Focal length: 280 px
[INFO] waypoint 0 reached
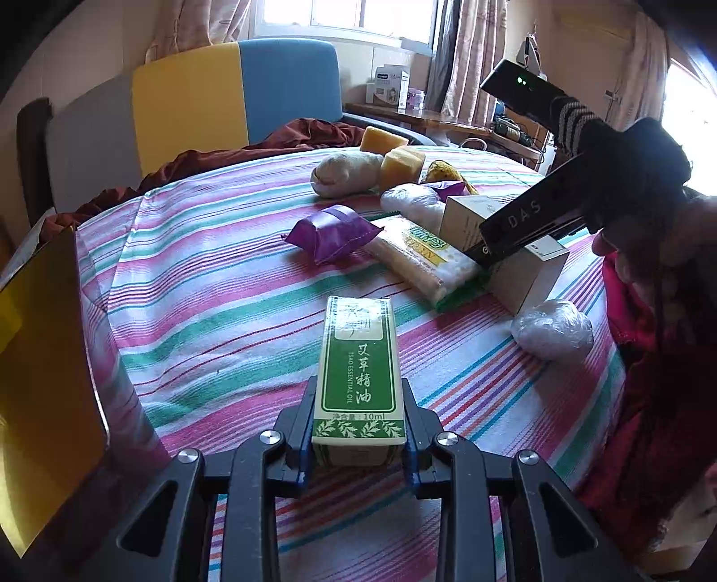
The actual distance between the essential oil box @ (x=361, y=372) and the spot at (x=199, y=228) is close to twenty-three centimetres.
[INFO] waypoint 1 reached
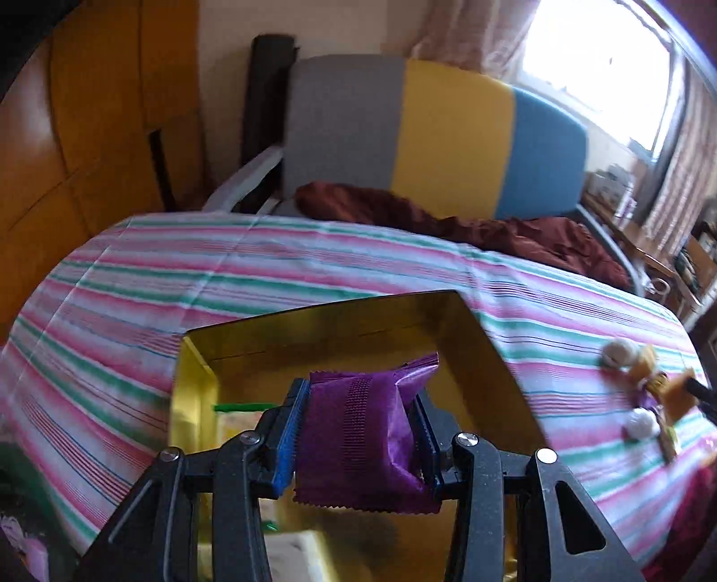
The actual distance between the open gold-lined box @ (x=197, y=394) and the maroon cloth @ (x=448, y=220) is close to forty-seven centimetres.
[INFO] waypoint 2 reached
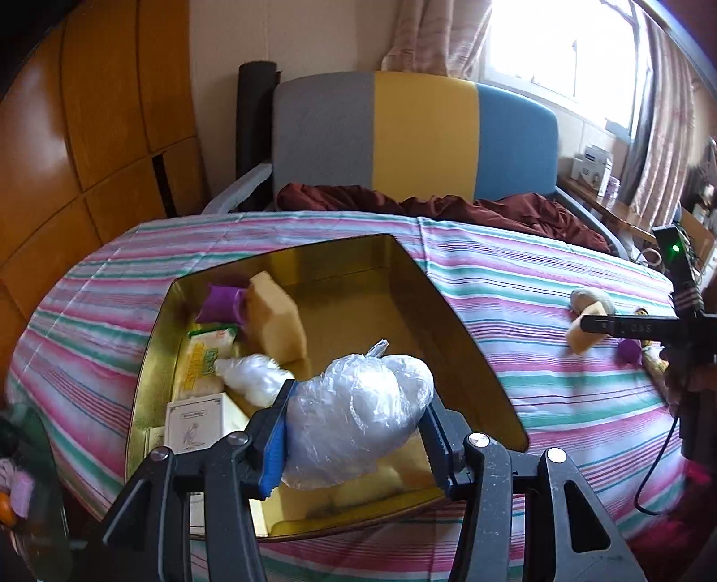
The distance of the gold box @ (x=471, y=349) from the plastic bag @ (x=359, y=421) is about fifteen centimetres.
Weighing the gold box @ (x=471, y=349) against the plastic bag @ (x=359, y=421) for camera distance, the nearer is the plastic bag.
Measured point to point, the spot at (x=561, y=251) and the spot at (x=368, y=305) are forty-three centimetres apart.
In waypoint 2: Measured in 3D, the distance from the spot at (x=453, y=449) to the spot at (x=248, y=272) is thirty centimetres.
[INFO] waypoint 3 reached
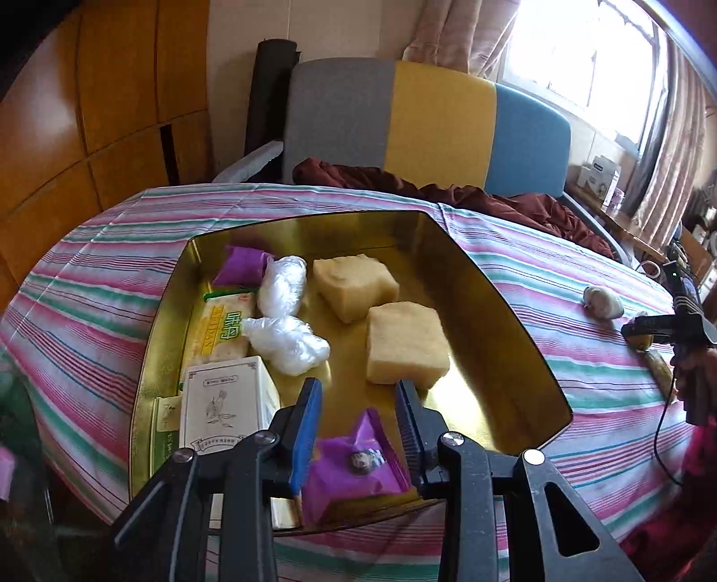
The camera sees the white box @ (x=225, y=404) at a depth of thirteen centimetres.
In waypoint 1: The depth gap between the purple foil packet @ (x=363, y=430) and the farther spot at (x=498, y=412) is fourteen centimetres.
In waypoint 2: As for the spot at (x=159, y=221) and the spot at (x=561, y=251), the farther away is the spot at (x=159, y=221).
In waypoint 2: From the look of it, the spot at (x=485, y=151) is seventy-nine centimetres from the camera.
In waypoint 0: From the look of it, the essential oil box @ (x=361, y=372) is ten centimetres from the camera.
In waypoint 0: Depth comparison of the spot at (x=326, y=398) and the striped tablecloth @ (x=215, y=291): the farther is the striped tablecloth @ (x=215, y=291).
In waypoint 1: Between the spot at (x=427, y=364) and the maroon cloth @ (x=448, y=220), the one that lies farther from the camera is the maroon cloth @ (x=448, y=220).
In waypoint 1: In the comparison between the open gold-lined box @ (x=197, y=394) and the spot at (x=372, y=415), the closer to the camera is the spot at (x=372, y=415).
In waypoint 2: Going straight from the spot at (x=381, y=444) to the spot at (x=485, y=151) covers one hundred four centimetres.
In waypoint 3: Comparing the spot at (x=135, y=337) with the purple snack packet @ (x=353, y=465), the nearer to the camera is the purple snack packet @ (x=353, y=465).
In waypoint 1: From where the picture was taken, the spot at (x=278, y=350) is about twenty-seven centimetres away.
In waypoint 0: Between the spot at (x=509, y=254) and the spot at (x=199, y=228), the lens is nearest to the spot at (x=509, y=254).
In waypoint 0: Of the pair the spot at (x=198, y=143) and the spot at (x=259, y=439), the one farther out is the spot at (x=198, y=143).
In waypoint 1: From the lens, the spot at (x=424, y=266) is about thirty-seven centimetres away.
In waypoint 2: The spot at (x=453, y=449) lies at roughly seven centimetres from the camera.
